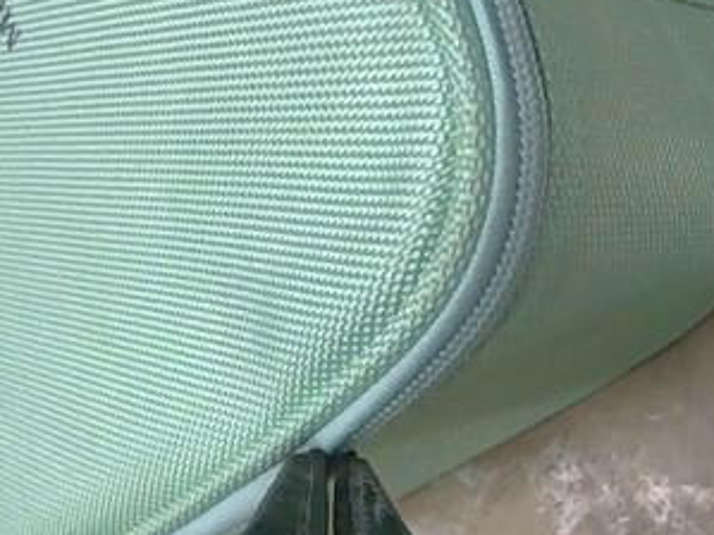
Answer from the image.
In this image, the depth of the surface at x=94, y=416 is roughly 17.5 cm.
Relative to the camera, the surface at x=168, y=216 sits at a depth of 15.7 cm.
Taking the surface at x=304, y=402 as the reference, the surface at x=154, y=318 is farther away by 2.4 cm.
